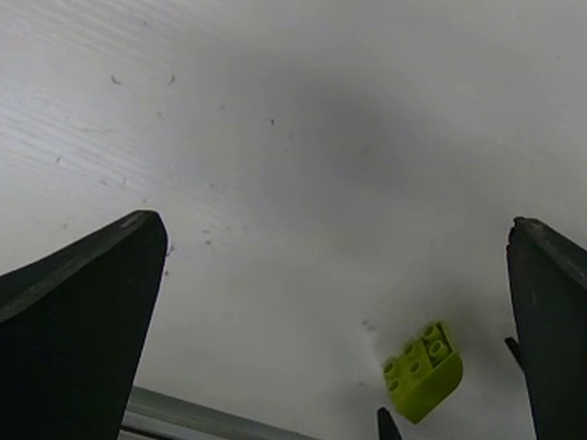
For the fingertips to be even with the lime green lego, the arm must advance 54 millimeters.
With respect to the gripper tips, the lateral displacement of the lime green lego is 44 millimeters to the right.
